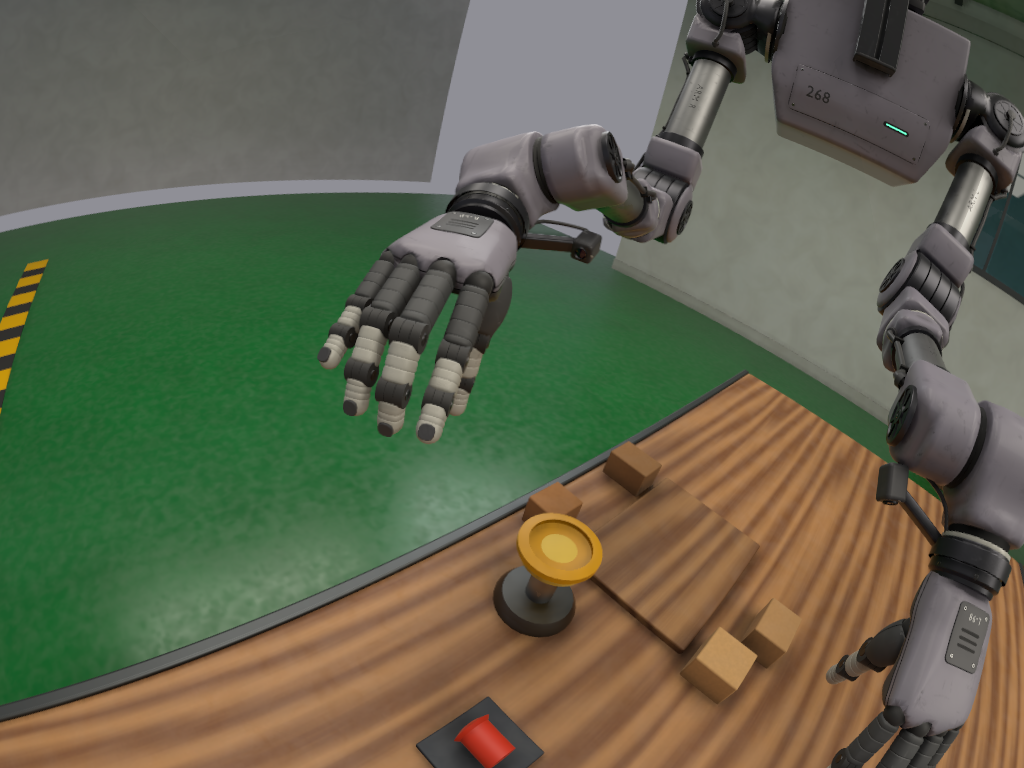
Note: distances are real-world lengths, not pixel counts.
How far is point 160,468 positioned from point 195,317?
1347 mm

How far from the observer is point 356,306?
257 mm

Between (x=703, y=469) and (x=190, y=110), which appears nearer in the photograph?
(x=703, y=469)

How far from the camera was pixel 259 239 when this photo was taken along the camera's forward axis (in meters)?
3.826

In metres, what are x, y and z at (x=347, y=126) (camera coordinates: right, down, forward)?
(-2.656, -4.158, 6.614)

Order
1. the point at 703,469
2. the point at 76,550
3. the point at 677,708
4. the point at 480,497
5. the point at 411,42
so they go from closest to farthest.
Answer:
the point at 677,708 → the point at 703,469 → the point at 76,550 → the point at 480,497 → the point at 411,42

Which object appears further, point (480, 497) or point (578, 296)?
point (578, 296)

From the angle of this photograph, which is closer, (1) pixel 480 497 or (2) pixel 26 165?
(1) pixel 480 497

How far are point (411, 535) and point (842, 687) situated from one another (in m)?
1.371

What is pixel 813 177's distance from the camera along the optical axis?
3551 mm

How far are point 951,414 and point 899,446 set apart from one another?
0.044 meters

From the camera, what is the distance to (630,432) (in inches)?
96.48

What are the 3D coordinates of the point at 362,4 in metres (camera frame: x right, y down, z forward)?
(-2.311, -5.867, 5.478)

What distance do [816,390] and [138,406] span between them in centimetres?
489.7

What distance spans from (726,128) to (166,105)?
6.985m

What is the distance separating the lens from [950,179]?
2.590 metres

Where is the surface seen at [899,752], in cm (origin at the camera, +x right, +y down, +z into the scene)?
(22.1, 21.1, 14.7)

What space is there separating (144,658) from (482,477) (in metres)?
1.415

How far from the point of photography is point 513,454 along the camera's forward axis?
2.085 m

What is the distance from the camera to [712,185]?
4319mm

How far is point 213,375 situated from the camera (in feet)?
6.660

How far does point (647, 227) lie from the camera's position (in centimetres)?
51.5

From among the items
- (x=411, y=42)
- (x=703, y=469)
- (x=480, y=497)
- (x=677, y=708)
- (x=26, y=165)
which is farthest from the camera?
(x=411, y=42)
